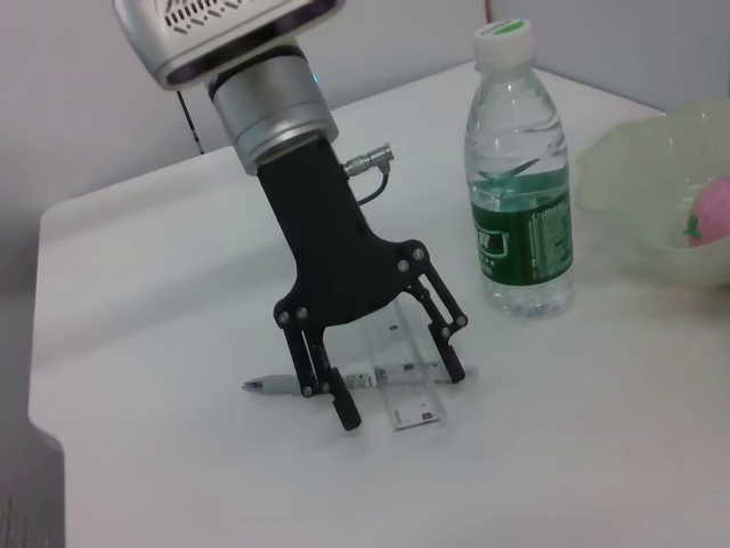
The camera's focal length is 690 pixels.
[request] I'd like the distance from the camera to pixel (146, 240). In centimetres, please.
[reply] 66.6
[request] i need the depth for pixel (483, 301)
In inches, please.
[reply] 18.6
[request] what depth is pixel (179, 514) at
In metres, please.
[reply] 0.373
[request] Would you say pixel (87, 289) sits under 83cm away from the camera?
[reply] Yes.
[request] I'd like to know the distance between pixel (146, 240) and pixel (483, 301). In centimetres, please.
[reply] 35.5
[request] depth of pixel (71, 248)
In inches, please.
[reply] 27.1
